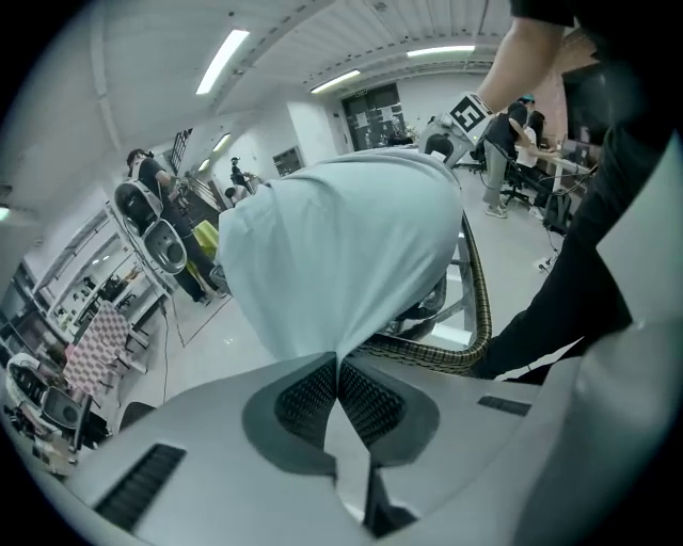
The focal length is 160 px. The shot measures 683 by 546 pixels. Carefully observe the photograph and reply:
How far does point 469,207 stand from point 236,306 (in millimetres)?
2923

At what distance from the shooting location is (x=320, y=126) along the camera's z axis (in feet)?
11.318

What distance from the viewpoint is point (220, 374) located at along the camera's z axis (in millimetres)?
840

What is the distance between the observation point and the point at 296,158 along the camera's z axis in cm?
336.6

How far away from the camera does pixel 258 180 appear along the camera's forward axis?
4.385 metres

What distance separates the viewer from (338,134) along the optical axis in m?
4.138

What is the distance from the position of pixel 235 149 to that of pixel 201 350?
5846mm

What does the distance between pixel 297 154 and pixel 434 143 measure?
13.508 feet

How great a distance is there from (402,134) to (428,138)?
329.4 cm

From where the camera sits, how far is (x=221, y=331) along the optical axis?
114.8 cm

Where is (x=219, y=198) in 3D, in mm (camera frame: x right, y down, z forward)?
(-3857, -2441, 4277)

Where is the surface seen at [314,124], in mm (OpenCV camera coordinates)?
(-605, -3889, 3264)

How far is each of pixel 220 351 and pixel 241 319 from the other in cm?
30.8

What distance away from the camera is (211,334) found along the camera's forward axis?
3.755 ft

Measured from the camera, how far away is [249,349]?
957mm

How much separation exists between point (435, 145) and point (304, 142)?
420.1 centimetres

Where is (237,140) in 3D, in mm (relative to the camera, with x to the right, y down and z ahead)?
(-3076, -4108, 3606)

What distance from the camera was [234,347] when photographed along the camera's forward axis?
996 millimetres

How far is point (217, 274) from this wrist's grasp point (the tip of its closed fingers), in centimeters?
45.1
